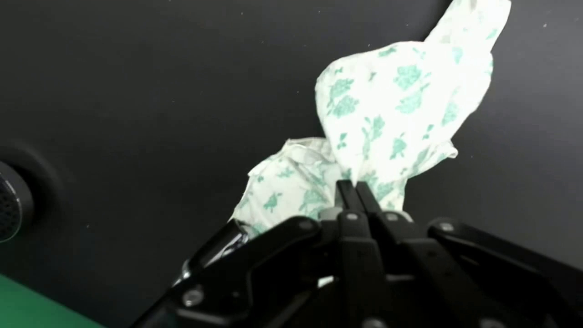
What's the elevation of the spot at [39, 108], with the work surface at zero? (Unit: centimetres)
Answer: 0.0cm
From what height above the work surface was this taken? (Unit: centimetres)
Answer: 30.8cm
